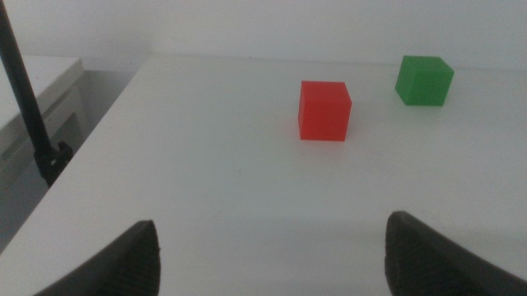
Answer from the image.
Weighing the pale cabinet against the red cube at x=324, y=111 for camera distance, the nearer is the red cube.
The span of the green cube at x=423, y=80 from edge to edge is 7.1cm.
From where the picture was taken, the dark pole is about 43.6cm away.
